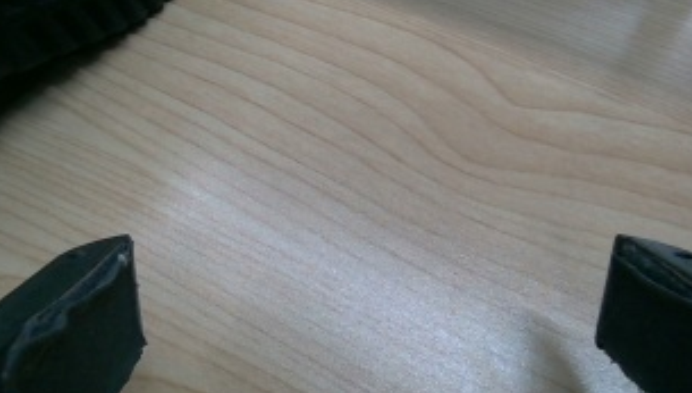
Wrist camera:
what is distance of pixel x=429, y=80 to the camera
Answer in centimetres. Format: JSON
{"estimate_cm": 15.2}
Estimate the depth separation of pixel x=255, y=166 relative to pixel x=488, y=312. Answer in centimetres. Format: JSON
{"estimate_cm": 2.4}
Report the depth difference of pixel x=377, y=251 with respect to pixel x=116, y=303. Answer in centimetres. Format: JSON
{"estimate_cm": 4.8}
